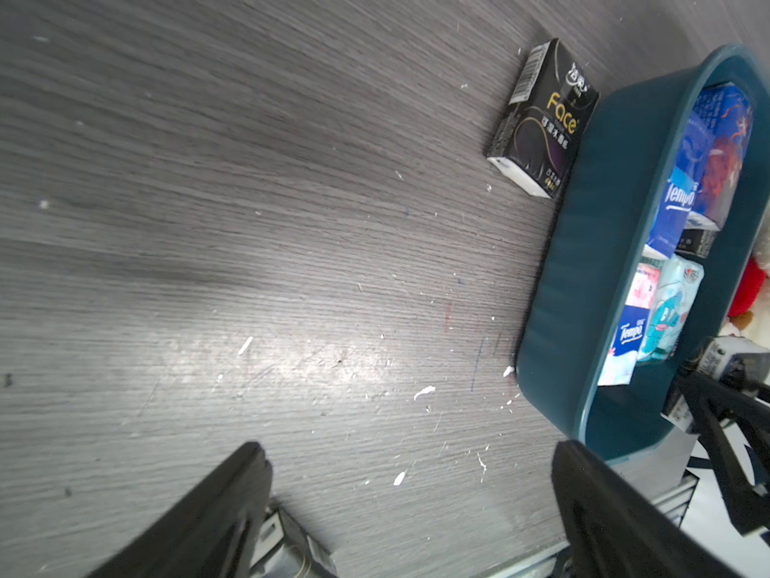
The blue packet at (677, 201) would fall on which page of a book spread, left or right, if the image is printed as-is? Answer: right
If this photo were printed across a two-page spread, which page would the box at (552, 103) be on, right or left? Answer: right
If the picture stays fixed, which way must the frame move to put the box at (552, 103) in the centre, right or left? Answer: right
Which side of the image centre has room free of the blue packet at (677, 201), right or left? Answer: left
